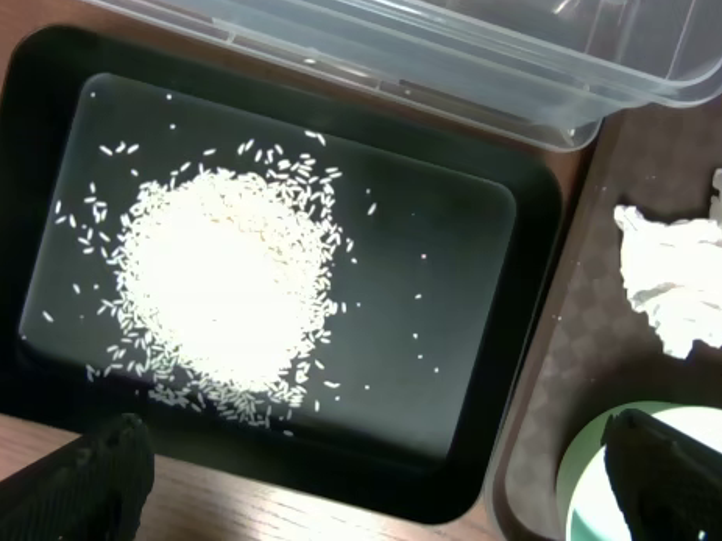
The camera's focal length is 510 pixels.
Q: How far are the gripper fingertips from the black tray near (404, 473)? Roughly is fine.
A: 20 centimeters
